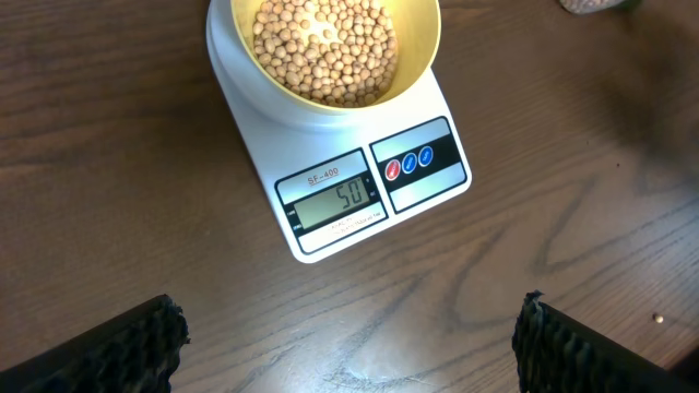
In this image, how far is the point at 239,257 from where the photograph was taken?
9.77 inches

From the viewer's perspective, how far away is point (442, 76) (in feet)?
0.99

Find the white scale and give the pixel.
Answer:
[329, 144]

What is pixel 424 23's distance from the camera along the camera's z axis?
0.22 meters

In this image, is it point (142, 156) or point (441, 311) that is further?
point (441, 311)

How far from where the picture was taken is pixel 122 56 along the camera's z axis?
0.24 meters

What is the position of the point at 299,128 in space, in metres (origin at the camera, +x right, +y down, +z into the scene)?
(-0.036, -0.046, 0.238)

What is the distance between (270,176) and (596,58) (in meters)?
0.34

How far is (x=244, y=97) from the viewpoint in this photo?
0.23 m

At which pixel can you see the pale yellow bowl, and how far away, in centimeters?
(423, 49), 21.9 centimeters

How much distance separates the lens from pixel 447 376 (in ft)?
0.90

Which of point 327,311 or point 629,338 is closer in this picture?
point 327,311

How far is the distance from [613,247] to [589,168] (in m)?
0.08

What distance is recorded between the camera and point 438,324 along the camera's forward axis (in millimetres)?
277

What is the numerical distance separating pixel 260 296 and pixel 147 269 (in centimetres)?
7.6

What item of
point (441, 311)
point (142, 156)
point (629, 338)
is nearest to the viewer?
point (142, 156)

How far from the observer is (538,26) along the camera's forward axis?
0.33 m

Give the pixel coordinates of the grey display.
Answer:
[333, 199]

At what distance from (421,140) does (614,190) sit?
0.686ft

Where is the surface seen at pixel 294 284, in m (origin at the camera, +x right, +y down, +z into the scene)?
(-0.042, 0.063, 0.255)
